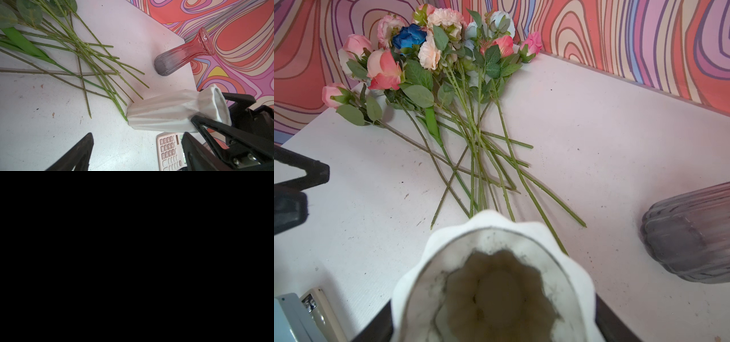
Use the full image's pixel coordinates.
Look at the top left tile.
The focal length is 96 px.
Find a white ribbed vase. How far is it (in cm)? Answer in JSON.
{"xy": [160, 113], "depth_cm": 19.8}
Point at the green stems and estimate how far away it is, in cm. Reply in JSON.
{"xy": [89, 59], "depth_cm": 28.3}
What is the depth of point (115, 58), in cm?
33.1
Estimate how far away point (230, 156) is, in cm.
13.7
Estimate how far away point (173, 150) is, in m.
0.37
